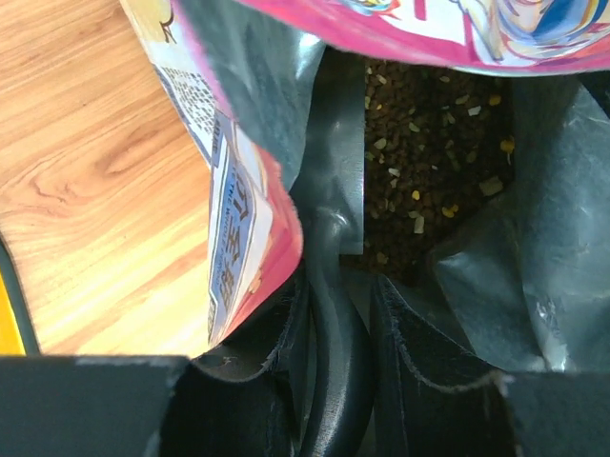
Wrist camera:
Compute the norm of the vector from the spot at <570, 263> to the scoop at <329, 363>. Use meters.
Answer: It comes to 0.115 meters.
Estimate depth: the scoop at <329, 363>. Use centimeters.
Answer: 10.7 centimeters, roughly.
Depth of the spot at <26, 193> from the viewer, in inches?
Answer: I'd estimate 11.8 inches.
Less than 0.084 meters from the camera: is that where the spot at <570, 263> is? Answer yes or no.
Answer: no
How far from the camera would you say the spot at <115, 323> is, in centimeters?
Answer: Around 34.0 centimeters.
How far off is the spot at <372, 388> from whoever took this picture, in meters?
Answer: Depth: 0.106 meters.
